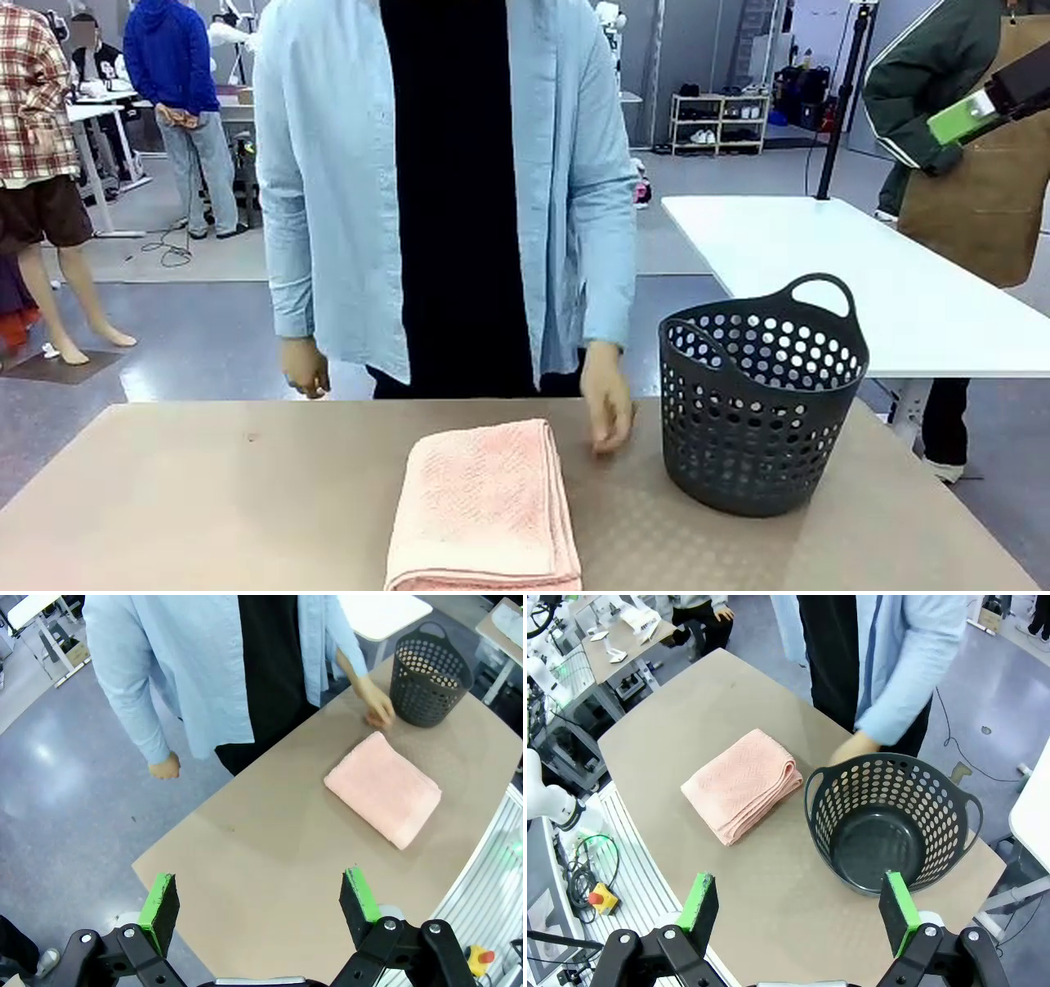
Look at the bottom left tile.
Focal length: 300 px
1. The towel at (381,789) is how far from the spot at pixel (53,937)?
approx. 2.01 m
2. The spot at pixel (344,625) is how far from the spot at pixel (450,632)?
approx. 2.79 m
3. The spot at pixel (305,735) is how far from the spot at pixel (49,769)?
approx. 2.16 m
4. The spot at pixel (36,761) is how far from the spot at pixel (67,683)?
approx. 0.94 m
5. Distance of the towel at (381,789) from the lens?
approx. 0.67 m
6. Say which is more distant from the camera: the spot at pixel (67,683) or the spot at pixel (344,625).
the spot at pixel (67,683)
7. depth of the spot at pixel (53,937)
approx. 1.42 m
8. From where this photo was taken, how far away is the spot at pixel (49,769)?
approx. 1.96 m
